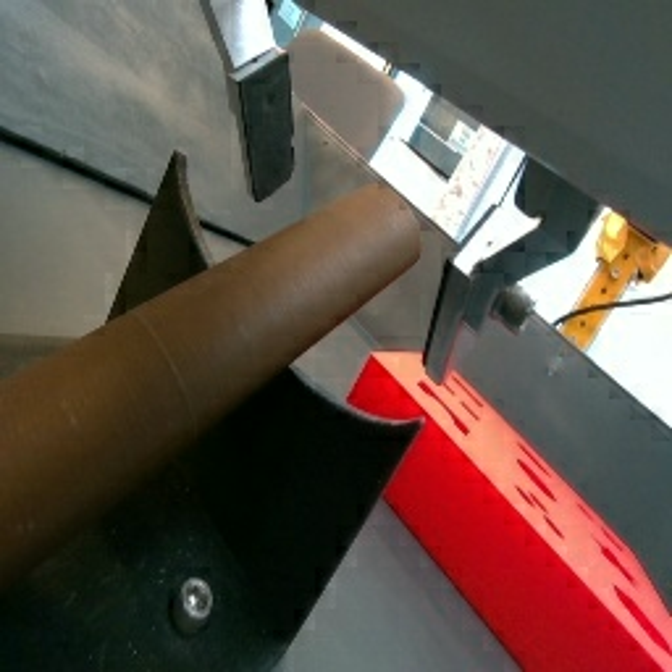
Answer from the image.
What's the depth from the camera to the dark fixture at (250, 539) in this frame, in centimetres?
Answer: 13.4 centimetres.
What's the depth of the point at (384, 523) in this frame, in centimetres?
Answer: 23.6 centimetres.
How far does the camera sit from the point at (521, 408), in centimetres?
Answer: 49.0 centimetres.
